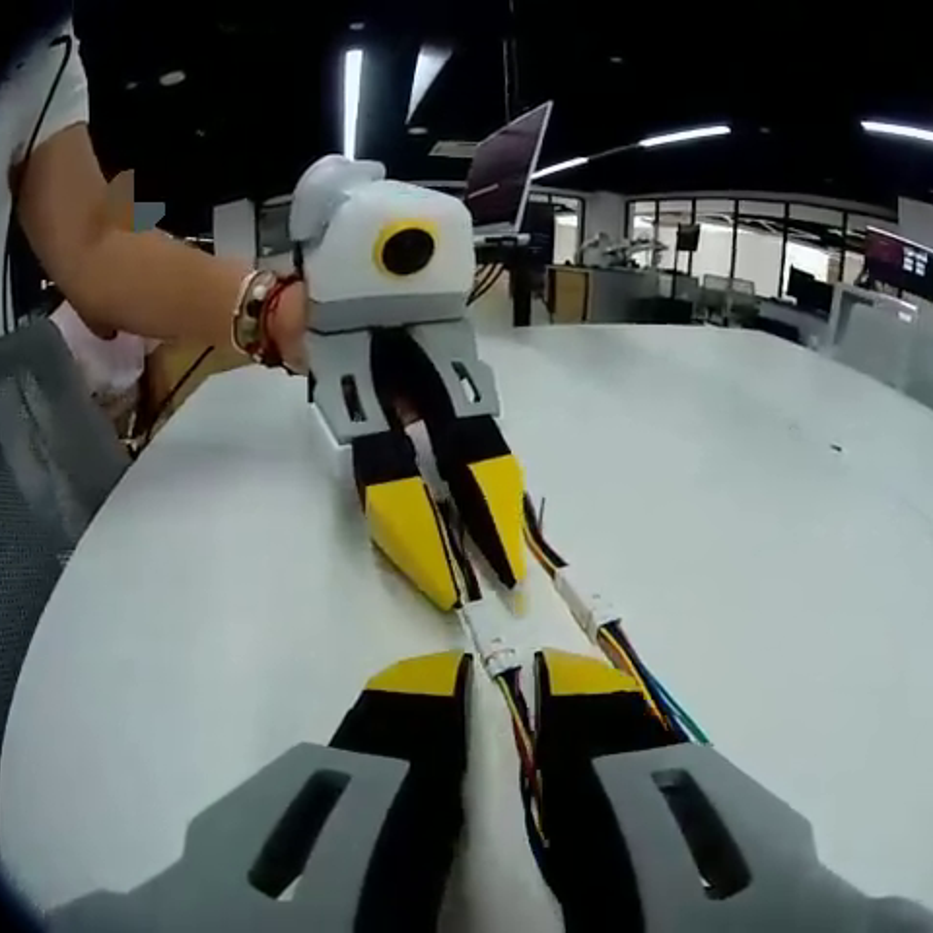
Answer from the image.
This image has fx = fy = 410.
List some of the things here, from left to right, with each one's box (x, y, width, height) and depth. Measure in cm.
black computer monitor: [465, 101, 87, 134], 59.1 cm
black computer monitor: [787, 266, 45, 51], 326.5 cm

